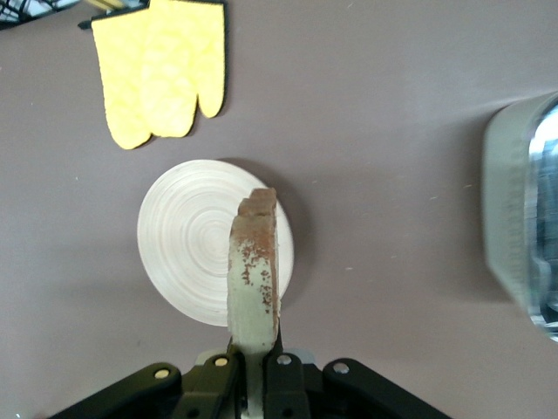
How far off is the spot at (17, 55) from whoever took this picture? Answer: 68.7 cm
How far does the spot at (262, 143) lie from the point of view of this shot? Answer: 56.7 cm
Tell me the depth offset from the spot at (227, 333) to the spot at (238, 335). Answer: -54.4 cm
